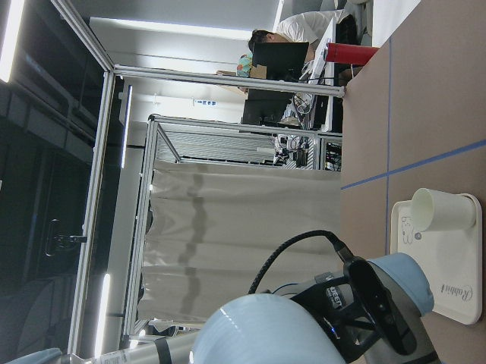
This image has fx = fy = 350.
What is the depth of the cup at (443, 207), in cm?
59.9
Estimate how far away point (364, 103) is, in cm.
117.1
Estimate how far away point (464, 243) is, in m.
0.62
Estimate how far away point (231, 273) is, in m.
1.86
